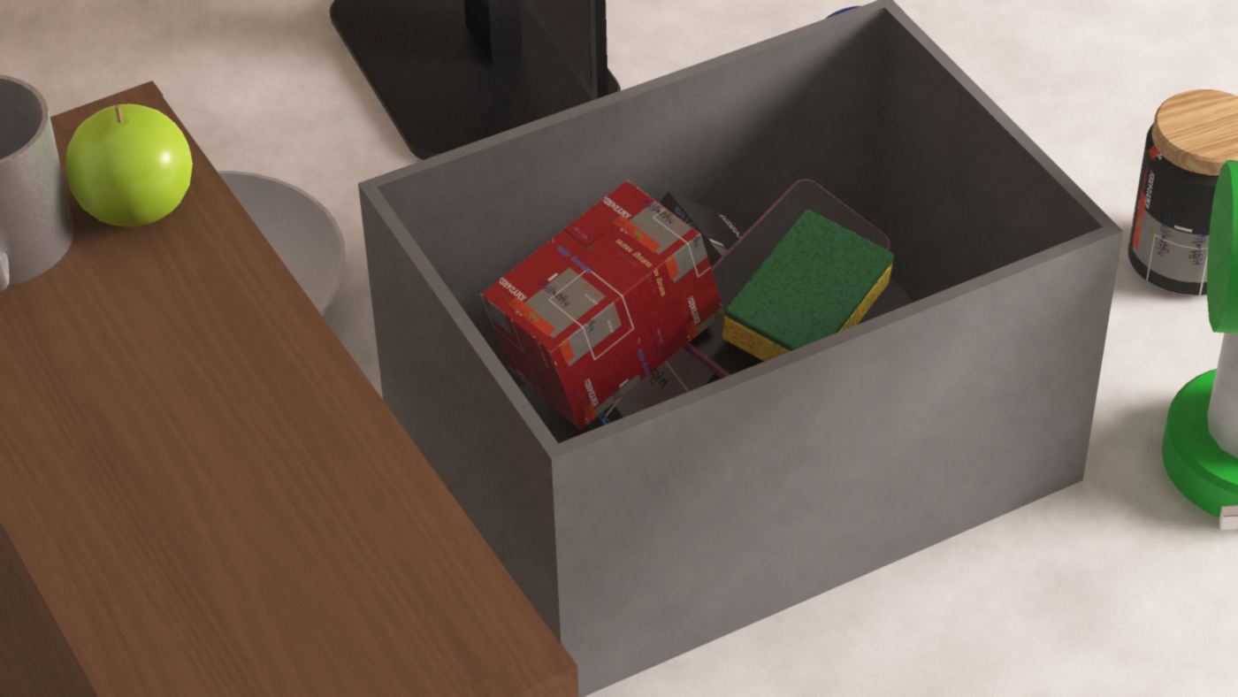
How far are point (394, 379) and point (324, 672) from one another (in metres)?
0.510

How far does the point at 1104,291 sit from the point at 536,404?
1.306 feet

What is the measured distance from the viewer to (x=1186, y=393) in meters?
1.713

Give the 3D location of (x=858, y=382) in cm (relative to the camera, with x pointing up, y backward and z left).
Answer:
(-2.0, -152.1, -13.9)

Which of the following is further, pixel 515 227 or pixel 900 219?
pixel 900 219

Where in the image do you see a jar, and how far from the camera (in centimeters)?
(1181,188), 175.8 centimeters

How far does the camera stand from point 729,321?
1.563 metres

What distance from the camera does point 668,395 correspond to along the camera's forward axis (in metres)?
1.639

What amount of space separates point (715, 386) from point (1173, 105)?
0.483 metres

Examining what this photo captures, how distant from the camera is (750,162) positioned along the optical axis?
174.1cm

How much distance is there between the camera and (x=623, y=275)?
4.997 feet

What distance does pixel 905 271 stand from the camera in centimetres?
181.8

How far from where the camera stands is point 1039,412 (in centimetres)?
163.3

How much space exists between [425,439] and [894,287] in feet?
1.224

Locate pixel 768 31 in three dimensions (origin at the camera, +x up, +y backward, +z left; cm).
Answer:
(24.7, -204.5, -11.7)

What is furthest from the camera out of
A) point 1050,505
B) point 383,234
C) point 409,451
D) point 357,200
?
point 357,200

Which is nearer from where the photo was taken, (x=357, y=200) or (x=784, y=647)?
(x=784, y=647)

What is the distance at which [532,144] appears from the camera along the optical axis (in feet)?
5.356
